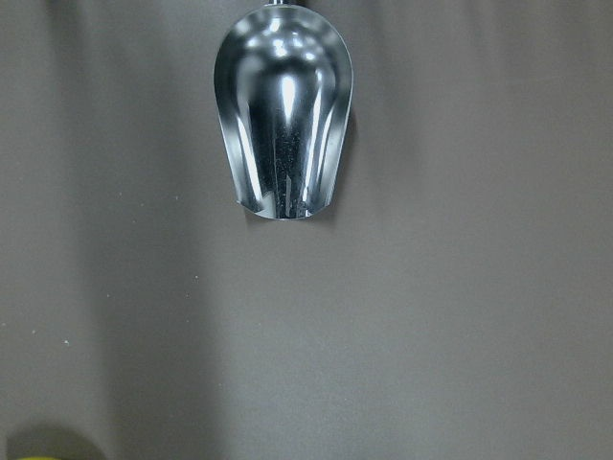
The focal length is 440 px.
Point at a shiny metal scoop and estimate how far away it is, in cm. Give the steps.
Pixel: (283, 74)
Opposite edges: (218, 110), (348, 110)
Span in the image = 348 - 218 = 130 px
True span ~ 9.0 cm
Depth = focal length * true span / span in the image = 440 * 9.0 / 130 = 30.5 cm
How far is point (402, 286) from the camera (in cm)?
34.8
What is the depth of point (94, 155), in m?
0.341
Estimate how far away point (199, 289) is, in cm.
34.6
